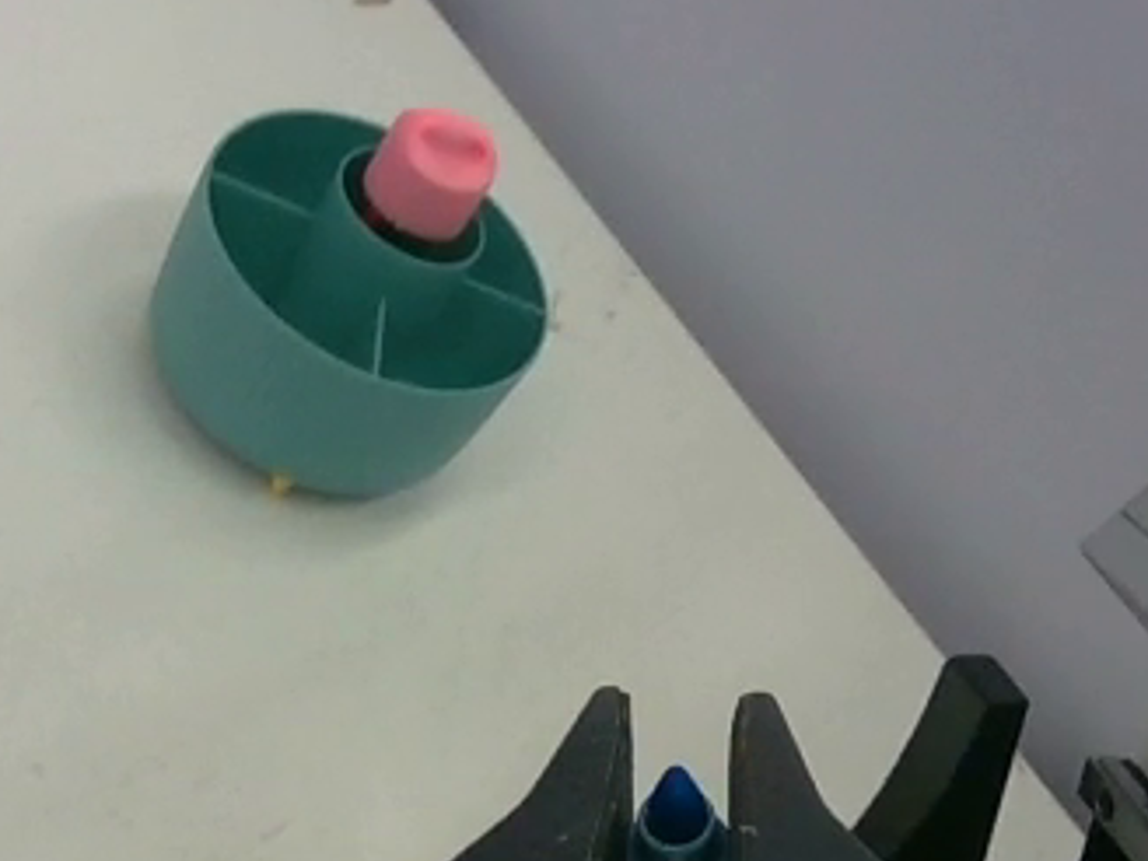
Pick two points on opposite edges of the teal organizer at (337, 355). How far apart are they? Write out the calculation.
Physical span ≈ 13.5 cm
Edges: (186, 212), (489, 414)
Span in the image = √((489 − 186)² + (414 − 212)²) = 364 px
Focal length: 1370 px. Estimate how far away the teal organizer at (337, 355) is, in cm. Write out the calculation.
Depth = focal length × physical span ÷ span in the image = 1370 × 13.5 ÷ 364 = 50.8 cm
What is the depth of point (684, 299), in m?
0.85
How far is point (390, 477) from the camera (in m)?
0.58
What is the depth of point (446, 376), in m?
0.59
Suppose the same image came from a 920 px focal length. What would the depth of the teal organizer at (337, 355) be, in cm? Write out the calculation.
Depth = focal length × physical span ÷ span in the image = 920 × 13.5 ÷ 364 = 34.1 cm
